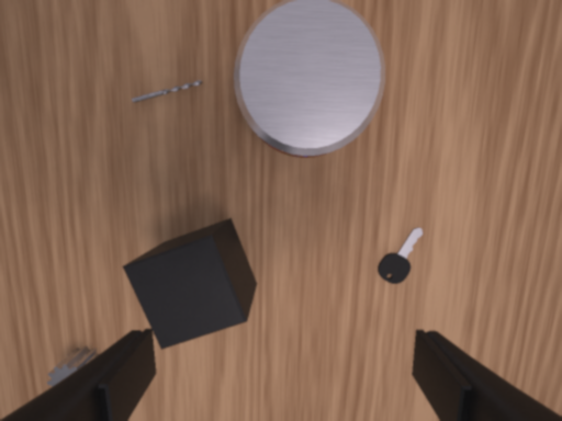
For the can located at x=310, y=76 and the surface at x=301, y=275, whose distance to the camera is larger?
The surface at x=301, y=275.
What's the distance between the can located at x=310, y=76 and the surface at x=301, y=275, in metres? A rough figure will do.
0.13 m.
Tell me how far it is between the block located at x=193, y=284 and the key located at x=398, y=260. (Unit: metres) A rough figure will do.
0.14 m.
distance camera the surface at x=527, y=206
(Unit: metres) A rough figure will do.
0.19 m.
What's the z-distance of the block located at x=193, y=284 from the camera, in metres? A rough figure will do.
0.15 m.
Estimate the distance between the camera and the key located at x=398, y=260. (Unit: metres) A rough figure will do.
0.19 m.
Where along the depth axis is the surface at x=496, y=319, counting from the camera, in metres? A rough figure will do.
0.20 m.
